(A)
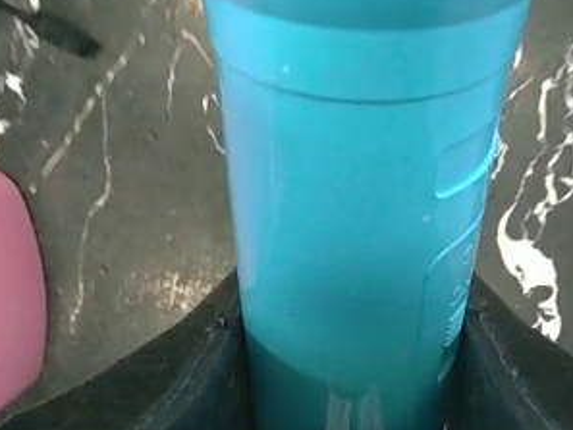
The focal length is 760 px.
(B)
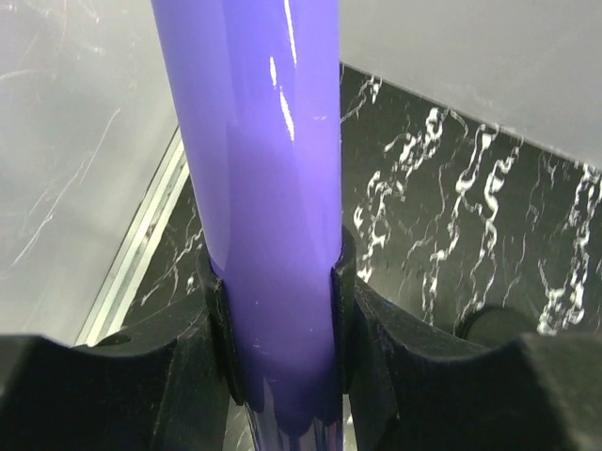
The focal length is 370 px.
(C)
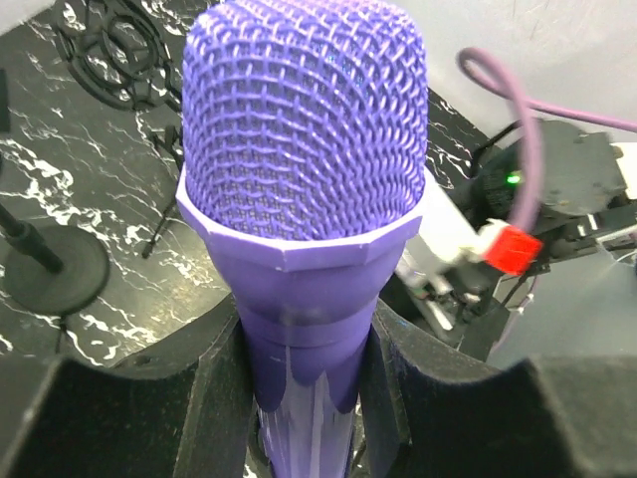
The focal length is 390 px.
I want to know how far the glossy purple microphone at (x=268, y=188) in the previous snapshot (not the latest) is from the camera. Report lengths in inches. Depth: 3.4 in.
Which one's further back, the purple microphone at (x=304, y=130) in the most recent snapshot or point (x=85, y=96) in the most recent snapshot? The more distant is point (x=85, y=96) in the most recent snapshot.
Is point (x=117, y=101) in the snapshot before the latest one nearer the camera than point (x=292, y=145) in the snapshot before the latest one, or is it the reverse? It looks like point (x=292, y=145) in the snapshot before the latest one is nearer.
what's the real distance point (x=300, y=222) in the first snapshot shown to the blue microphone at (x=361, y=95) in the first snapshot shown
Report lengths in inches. Roughly 0.8 in in a straight line.
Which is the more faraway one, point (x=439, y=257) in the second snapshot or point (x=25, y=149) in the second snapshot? Point (x=439, y=257) in the second snapshot.
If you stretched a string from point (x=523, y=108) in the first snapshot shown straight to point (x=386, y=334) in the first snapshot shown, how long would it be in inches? Just about 7.7 in.
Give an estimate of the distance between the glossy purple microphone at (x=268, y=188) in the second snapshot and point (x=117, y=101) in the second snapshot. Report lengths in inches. Estimated: 12.5 in.
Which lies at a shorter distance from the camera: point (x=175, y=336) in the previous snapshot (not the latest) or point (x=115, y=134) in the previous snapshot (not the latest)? Pretty sure it's point (x=175, y=336) in the previous snapshot (not the latest).
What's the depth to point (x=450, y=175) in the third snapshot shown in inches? 28.3 in.
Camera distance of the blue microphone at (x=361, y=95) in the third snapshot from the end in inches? It's about 3.0 in away.
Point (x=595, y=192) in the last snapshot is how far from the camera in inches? The depth is 8.0 in.
